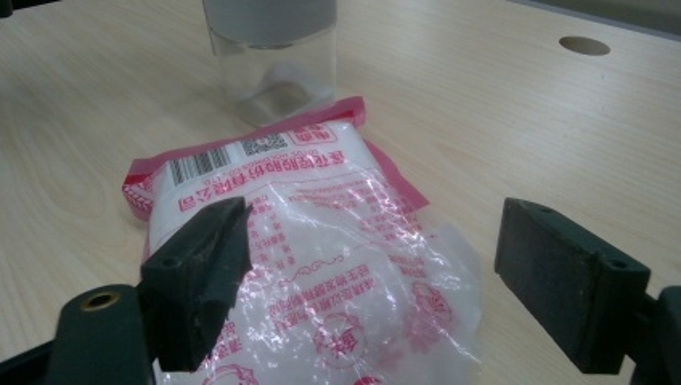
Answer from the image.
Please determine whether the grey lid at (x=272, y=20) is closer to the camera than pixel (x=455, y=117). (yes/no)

Yes.

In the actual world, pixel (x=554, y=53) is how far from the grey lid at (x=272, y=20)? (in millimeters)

Roughly 298 millimeters in a straight line.

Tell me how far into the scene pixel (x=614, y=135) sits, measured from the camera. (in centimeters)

26 centimeters, roughly.

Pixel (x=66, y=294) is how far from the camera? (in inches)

The camera is 7 inches from pixel (x=66, y=294).

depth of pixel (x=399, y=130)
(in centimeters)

Its depth is about 26 centimeters.

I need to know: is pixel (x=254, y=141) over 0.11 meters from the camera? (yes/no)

Yes.

